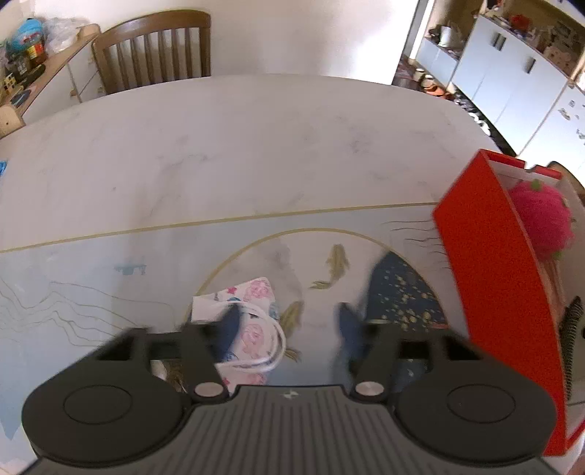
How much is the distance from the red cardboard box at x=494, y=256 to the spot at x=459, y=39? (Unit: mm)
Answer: Approximately 3115 mm.
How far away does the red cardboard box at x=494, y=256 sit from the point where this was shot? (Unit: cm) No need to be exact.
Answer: Approximately 21 cm.
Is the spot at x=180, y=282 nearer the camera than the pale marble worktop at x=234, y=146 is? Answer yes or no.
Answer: Yes.
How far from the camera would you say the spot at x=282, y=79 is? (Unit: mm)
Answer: Approximately 444 mm.
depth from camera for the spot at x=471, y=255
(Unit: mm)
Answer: Approximately 243 mm.
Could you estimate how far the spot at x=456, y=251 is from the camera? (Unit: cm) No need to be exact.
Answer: Approximately 27 cm.
